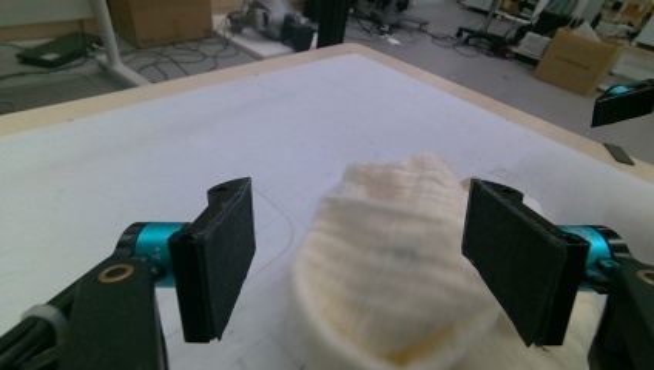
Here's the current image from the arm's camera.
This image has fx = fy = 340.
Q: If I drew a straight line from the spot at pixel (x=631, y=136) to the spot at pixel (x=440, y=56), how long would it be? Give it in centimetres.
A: approx. 136.0 centimetres
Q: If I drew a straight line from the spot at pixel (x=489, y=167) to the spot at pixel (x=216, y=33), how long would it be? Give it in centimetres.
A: approx. 241.6 centimetres
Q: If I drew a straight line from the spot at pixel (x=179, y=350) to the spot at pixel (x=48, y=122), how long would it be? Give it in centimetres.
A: approx. 24.5 centimetres
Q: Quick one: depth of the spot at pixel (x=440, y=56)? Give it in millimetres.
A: approx. 2668 millimetres
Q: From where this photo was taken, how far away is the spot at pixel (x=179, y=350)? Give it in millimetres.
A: approx. 160 millimetres
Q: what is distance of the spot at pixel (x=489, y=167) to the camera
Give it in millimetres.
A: approx. 328 millimetres
